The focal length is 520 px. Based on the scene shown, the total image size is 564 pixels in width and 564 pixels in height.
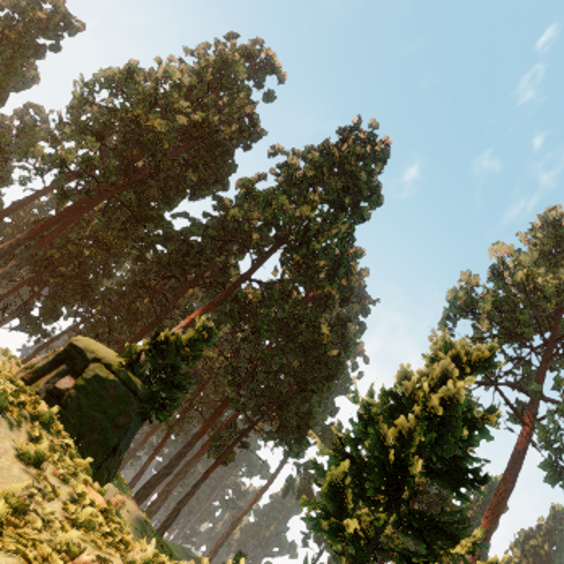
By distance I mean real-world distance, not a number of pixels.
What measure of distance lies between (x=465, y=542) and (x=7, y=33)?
2251 inches

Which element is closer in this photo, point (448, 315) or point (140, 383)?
point (140, 383)

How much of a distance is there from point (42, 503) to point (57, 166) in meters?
31.3

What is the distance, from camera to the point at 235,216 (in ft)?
114

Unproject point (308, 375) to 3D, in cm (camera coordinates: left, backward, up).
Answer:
(-251, -4536, -762)

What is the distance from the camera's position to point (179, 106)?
43.0 metres

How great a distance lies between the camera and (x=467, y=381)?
15.6 metres

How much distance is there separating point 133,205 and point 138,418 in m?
26.0

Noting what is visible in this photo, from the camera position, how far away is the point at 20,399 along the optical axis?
42.5ft

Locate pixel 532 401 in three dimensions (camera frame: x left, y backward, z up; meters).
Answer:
(-23.69, -48.35, -11.00)

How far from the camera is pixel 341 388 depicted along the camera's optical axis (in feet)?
254

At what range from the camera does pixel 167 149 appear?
46591 millimetres

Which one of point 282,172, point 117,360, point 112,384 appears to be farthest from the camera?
point 282,172

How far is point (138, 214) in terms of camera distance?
4369 centimetres

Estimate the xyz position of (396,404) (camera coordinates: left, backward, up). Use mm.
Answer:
(-3632, -16464, -3712)

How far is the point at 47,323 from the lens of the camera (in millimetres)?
51247

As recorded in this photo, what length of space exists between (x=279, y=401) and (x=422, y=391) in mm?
31920

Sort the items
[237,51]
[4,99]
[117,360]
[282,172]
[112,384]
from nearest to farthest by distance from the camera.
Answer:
1. [112,384]
2. [117,360]
3. [282,172]
4. [237,51]
5. [4,99]

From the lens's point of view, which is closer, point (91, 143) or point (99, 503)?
point (99, 503)

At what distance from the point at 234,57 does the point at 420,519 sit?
143 feet

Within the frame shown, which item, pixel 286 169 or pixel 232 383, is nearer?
pixel 286 169

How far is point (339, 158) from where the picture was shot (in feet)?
126

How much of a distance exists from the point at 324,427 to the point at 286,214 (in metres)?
42.0
